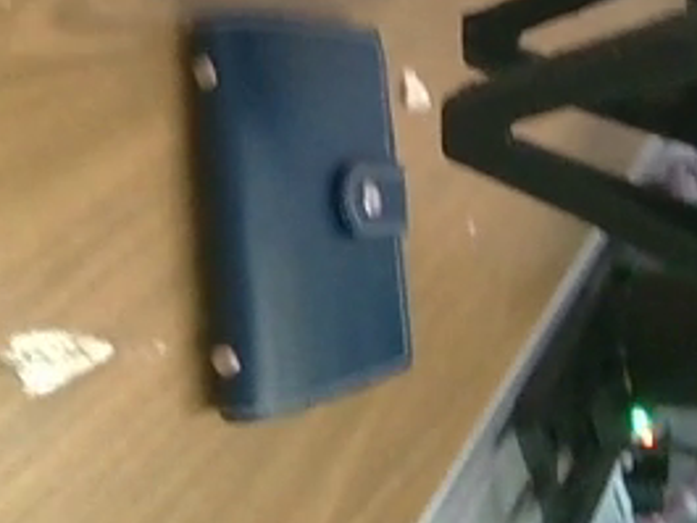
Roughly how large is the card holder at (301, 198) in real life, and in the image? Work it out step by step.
Actual span ≈ 10.4 cm
Edge pixels: (289, 16), (315, 404)
Span in the image = √((315 − 289)² + (404 − 16)²) = 389 px
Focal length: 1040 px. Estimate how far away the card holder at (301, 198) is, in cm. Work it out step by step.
Depth = focal length × actual span / span in the image = 1040 × 10.4 / 389 = 27.8 cm
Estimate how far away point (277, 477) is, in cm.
28.5
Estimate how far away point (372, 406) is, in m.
0.325
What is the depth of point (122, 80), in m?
0.253
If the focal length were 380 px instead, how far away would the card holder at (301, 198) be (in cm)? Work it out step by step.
Depth = focal length × actual span / span in the image = 380 × 10.4 / 389 = 10.2 cm
